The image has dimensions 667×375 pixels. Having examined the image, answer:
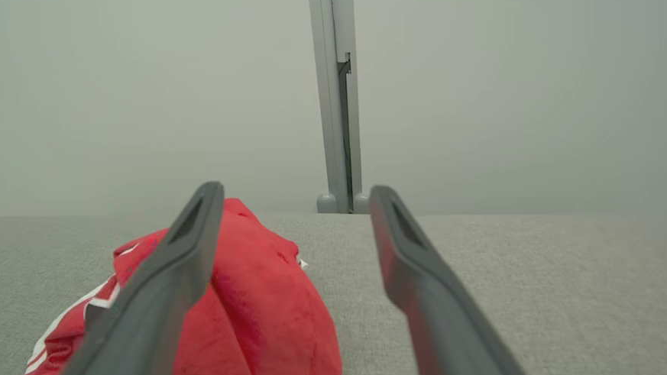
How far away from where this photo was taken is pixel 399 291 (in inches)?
3.33

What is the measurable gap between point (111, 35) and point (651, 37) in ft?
2.78

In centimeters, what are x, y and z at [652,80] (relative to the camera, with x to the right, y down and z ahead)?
(45.6, -15.4, 55.1)

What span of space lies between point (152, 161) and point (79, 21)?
0.29m

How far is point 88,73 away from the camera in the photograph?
0.66 metres

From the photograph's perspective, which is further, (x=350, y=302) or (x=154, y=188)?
(x=154, y=188)

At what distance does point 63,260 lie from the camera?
0.36 meters

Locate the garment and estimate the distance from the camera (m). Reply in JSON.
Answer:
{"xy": [265, 331], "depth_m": 0.177}

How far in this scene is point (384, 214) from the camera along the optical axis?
3.73 inches

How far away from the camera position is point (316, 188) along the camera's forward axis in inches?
27.95

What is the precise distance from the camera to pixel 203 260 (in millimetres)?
83

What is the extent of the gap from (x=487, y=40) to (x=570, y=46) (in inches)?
4.50

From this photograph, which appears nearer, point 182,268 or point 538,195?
point 182,268

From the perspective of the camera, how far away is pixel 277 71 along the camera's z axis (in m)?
0.62

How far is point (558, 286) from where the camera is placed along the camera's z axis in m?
0.29

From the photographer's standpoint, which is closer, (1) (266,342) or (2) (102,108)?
(1) (266,342)

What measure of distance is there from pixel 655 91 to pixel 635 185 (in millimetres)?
151

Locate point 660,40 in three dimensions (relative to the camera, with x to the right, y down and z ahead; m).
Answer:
(0.451, -0.203, 0.526)
